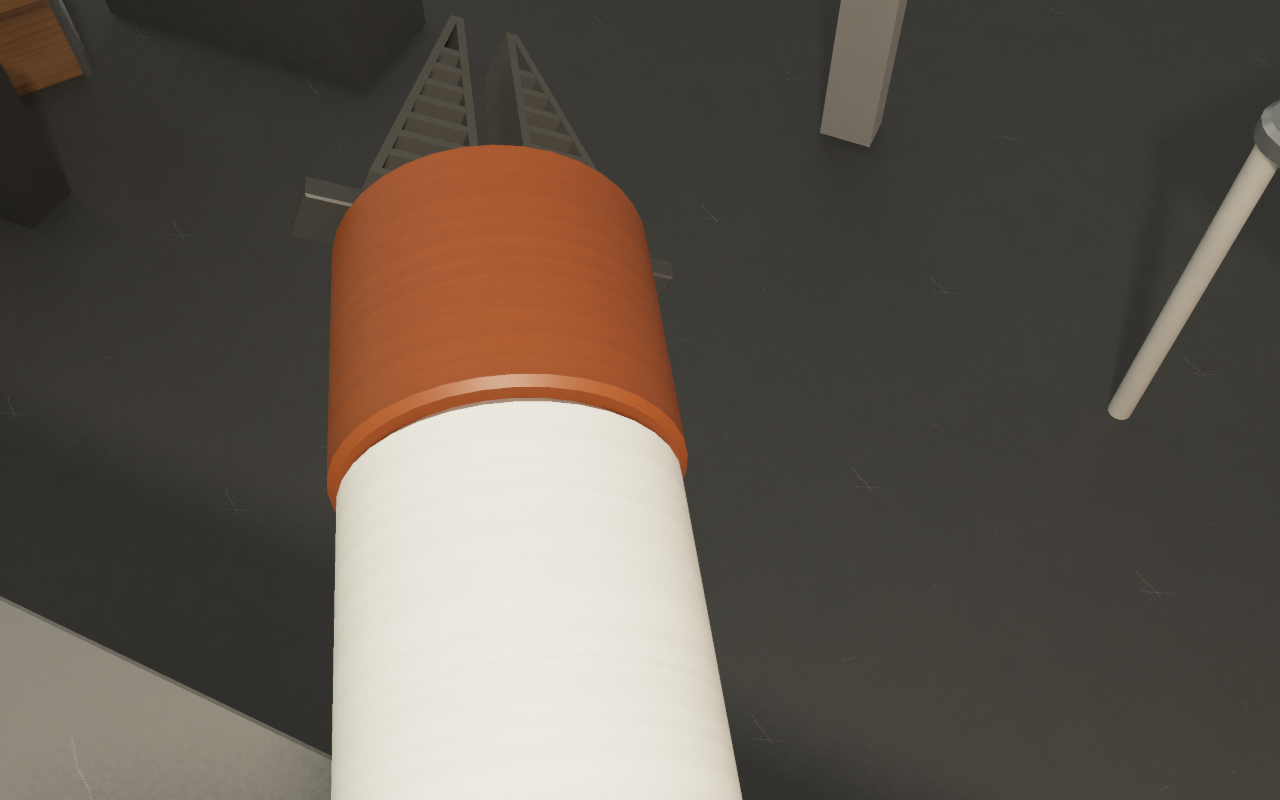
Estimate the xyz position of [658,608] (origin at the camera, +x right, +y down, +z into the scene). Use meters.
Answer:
(0.003, 0.034, 0.188)

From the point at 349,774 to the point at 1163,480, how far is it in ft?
4.523

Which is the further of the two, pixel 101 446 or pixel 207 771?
pixel 101 446

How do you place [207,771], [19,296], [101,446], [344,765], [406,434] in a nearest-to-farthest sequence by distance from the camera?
[344,765], [406,434], [207,771], [101,446], [19,296]

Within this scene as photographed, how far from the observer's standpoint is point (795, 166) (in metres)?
1.699

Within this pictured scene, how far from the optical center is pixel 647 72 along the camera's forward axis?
5.990ft

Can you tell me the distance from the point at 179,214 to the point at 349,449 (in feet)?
5.189

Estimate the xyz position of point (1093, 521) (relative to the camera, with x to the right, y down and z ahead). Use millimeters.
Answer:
(530, 142, 1349)

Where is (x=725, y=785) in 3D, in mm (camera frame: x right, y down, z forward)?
(13, 60, 180)

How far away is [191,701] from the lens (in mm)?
489

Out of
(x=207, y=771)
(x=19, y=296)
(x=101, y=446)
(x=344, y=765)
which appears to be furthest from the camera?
(x=19, y=296)

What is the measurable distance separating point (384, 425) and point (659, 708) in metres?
0.071

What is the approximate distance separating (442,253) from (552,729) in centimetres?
9.5

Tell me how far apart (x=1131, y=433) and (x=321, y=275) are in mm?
1074

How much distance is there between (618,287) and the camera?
0.227 meters

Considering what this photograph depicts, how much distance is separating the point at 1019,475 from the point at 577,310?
1.265 metres

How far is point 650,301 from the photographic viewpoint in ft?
0.782

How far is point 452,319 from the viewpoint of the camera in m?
0.210

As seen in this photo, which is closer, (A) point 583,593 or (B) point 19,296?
(A) point 583,593

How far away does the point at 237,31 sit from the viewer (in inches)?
71.33

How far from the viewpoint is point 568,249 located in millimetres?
224

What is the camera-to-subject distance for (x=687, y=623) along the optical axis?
0.193 metres
